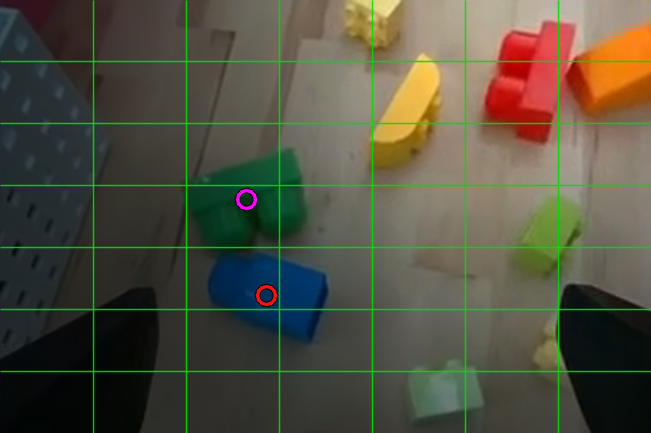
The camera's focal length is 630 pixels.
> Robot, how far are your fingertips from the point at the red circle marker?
8.2 in.
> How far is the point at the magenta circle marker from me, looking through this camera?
13.3 in.
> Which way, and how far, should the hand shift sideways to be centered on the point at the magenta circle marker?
1.7 in to the left.
